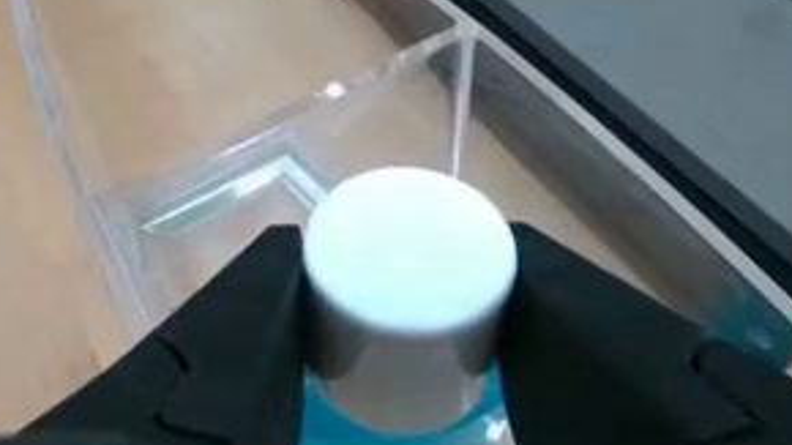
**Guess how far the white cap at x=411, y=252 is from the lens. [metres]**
approx. 0.092 m

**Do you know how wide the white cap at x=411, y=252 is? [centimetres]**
approx. 1.9 cm

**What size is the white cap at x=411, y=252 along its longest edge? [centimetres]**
approx. 2.9 cm

